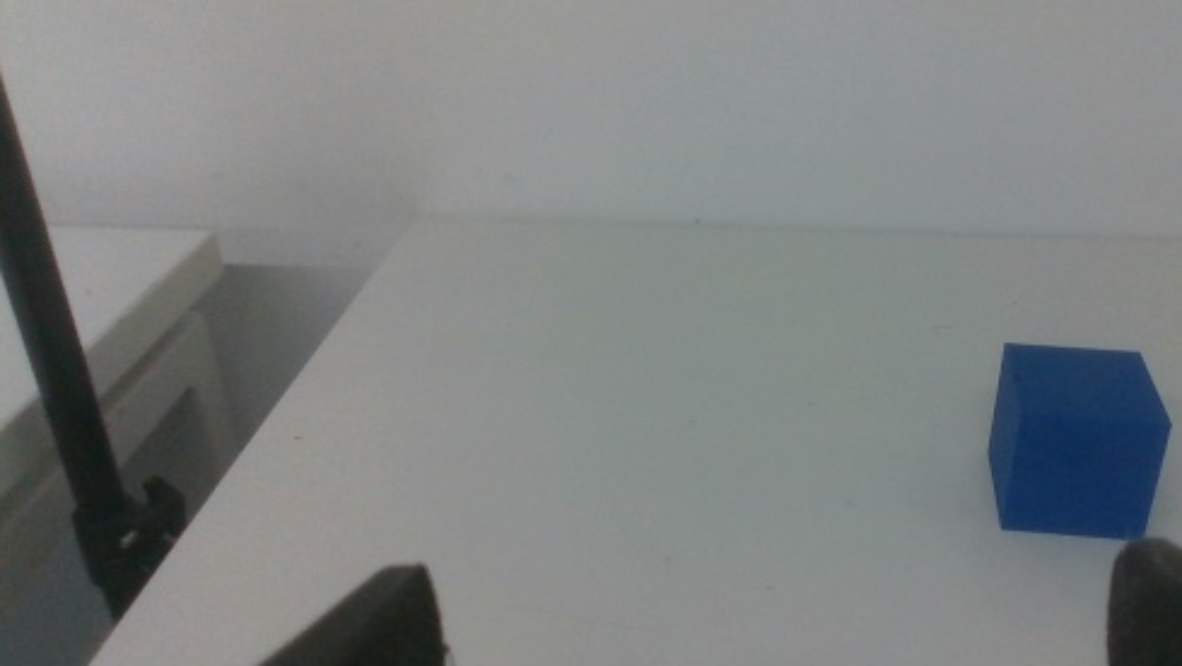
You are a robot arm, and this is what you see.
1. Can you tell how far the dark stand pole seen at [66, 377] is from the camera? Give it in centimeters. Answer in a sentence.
From the lens, the dark stand pole seen at [66, 377] is about 39.6 cm away.
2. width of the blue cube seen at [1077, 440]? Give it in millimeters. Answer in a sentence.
The width of the blue cube seen at [1077, 440] is 62 mm.
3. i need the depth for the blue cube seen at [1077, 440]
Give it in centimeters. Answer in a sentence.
The distance between the lens and the blue cube seen at [1077, 440] is 36.7 cm.
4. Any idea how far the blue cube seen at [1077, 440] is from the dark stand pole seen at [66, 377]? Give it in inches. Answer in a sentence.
From the blue cube seen at [1077, 440] to the dark stand pole seen at [66, 377] it is 14.1 in.
